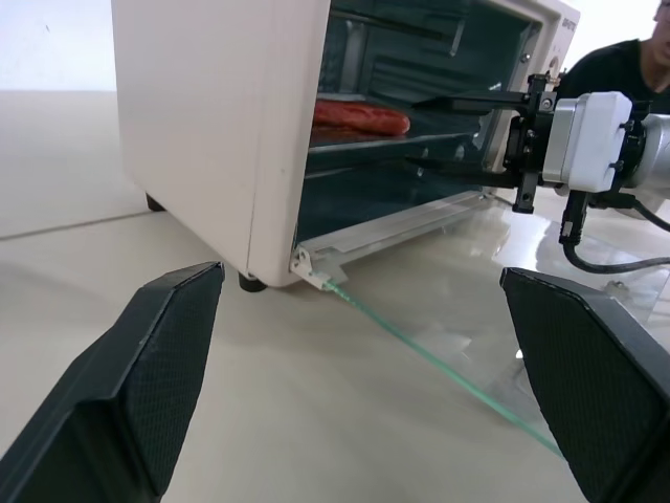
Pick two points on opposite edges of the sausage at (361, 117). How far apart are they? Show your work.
Physical span ≈ 2.3 cm
Edges: (360, 130), (364, 103)
Apparent span = √((364 - 360)² + (130 - 103)²) = 27 px
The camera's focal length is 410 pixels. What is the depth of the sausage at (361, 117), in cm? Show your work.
Distance from the camera = focal length × physical span / apparent span = 410 × 2.3 / 27 = 34.9 cm
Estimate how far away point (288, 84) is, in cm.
18.4
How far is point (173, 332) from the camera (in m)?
0.072
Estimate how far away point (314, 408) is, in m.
0.198
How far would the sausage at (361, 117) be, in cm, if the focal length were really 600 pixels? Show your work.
Distance from the camera = focal length × physical span / apparent span = 600 × 2.3 / 27 = 51.1 cm
